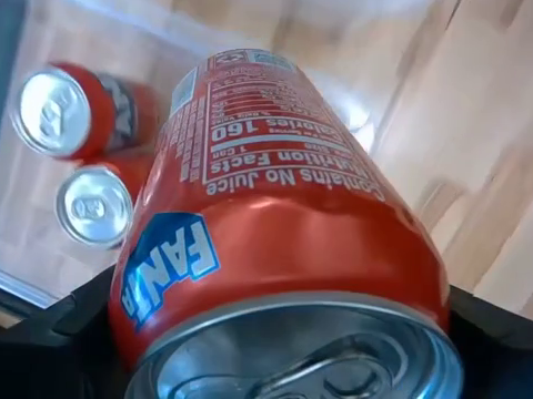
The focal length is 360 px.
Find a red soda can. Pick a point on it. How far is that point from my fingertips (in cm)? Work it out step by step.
Where the fingertips would meet: pixel (261, 266), depth ≈ 11.0 cm
Red soda can: pixel (86, 115), depth ≈ 22.5 cm
Ahead = object depth − fingertip depth = 22.5 − 11.0 = 11.5 cm
Right of the fingertips ≈ -9.9 cm
Down from the fingertips ≈ -7.4 cm
Distance = √(ahead² + right² + down²) = √(11.5² + (-9.9)² + (-7.4)²) = 16.9 cm
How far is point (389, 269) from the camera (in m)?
0.059
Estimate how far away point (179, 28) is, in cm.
32.5
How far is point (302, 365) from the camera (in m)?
0.068
